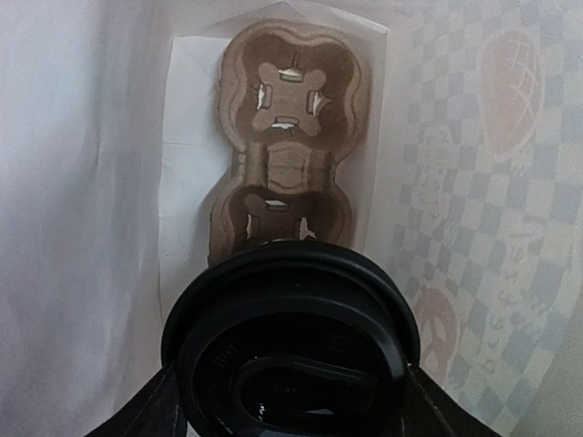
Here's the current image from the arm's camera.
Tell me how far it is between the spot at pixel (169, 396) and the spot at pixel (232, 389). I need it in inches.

It's about 0.7 in.

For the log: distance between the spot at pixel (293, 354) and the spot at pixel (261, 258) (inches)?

The distance is about 1.1 in.

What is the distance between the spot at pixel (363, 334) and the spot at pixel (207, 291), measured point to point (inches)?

Best guess: 1.8 in.

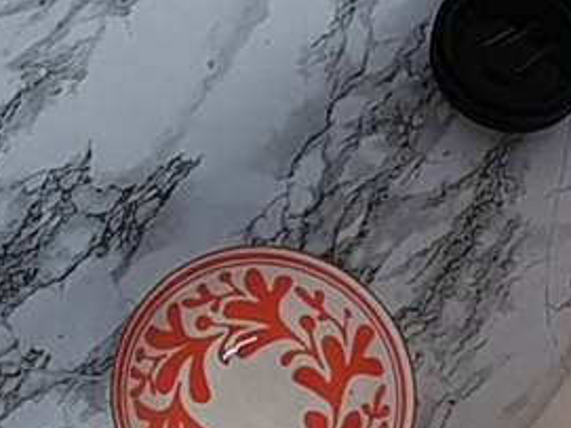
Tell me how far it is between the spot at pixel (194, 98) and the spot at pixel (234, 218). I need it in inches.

It's about 2.7 in.

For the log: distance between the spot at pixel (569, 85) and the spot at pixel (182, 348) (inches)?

The distance is about 9.2 in.

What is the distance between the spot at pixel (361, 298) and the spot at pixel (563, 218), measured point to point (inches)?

Best guess: 5.4 in.

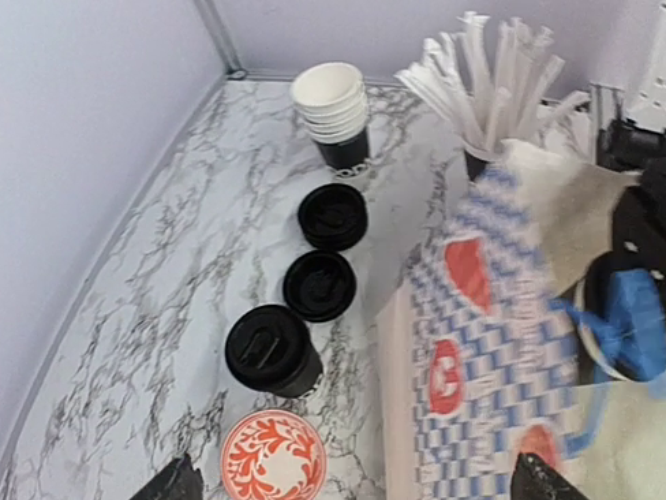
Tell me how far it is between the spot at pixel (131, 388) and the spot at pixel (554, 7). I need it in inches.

It's about 32.9 in.

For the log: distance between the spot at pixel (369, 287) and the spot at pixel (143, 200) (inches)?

The distance is about 17.6 in.

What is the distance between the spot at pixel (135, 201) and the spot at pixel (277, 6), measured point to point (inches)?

Best guess: 17.6 in.

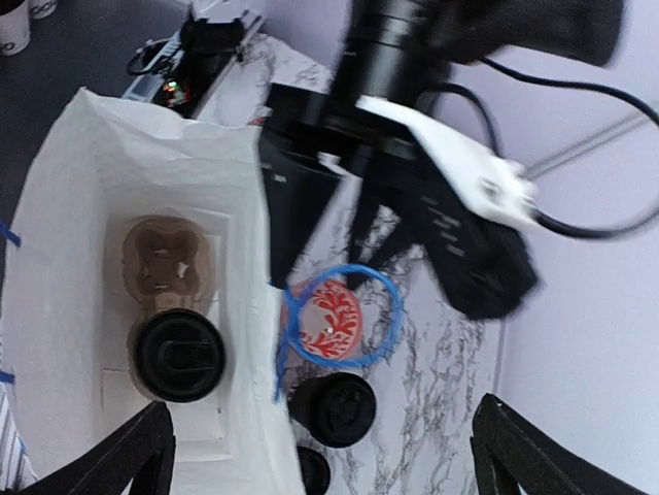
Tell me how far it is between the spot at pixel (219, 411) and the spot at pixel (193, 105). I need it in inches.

It's about 17.6 in.

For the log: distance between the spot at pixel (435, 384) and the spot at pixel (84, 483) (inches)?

The distance is about 24.0 in.

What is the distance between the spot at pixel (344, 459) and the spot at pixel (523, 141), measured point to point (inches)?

Best guess: 30.9 in.

